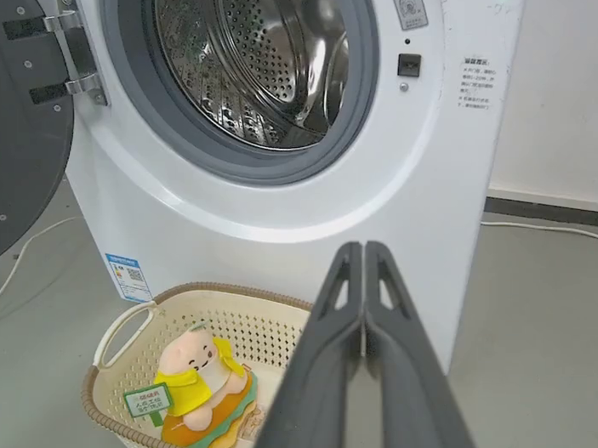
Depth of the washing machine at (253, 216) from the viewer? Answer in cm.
approx. 59.5 centimetres
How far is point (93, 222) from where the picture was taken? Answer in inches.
approx. 28.3 inches
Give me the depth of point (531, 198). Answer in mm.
approx. 945 millimetres
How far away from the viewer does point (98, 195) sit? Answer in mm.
approx. 677 millimetres
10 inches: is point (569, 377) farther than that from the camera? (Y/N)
Y
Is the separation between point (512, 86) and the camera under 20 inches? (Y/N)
N
